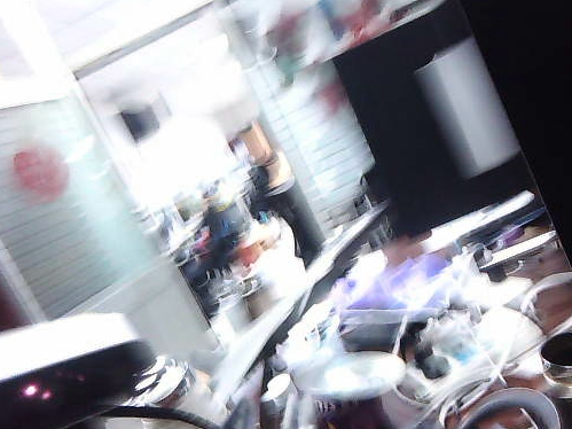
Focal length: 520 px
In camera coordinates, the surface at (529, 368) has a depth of 71 cm.
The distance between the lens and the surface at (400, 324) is 95 cm.
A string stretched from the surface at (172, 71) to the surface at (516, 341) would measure 288 cm.
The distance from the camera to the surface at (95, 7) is 295 cm.
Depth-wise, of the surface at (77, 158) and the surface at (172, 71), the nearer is the surface at (77, 158).
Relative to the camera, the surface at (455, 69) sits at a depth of 96 cm.
